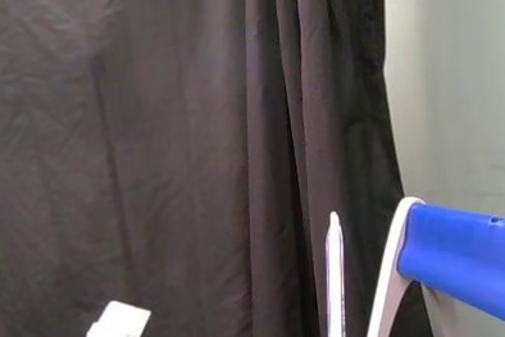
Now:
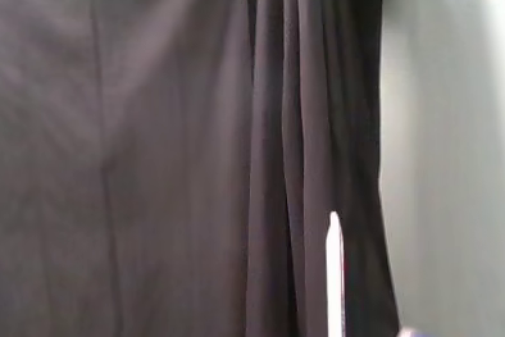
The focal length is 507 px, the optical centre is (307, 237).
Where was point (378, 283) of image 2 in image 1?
[385, 175]
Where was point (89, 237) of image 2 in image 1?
[85, 143]
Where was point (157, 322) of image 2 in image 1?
[161, 227]
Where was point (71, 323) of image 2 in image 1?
[76, 232]
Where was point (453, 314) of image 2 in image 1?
[463, 207]
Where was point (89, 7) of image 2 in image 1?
out of view
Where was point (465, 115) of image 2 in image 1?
out of view
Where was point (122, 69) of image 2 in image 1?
out of view
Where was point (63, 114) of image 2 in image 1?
[46, 12]
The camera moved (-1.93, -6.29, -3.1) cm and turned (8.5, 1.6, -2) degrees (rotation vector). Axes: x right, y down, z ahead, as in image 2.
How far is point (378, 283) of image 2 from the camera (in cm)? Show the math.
In image 1: (385, 175)
Lens distortion: small
Without the rotation = (385, 175) rotated by (-8.5, -1.6, 2) degrees = (371, 253)
Parallax in y = 253 - 283 = -30 px
Pixels from centre = 253 - 237 = 16 px
Depth = (focal length * move down - pixels from centre * move ahead) / parallax = (507 * (-6.29) - 16 * (-3.1)) / (-30) = (-3189.03 - (-49.6)) / (-30) = -3139.43 / (-30) = 104.6 cm
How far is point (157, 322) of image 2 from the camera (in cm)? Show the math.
In image 1: (161, 227)
Lens distortion: small
Without the rotation = (161, 227) rotated by (-8.5, -1.6, 2) degrees = (143, 297)
Parallax in y = 297 - 322 = -25 px
Pixels from centre = 297 - 237 = 60 px
Depth = (focal length * move down - pixels from centre * move ahead) / parallax = (507 * (-6.29) - 60 * (-3.1)) / (-25) = (-3189.03 - (-186)) / (-25) = -3003.03 / (-25) = 120.1 cm
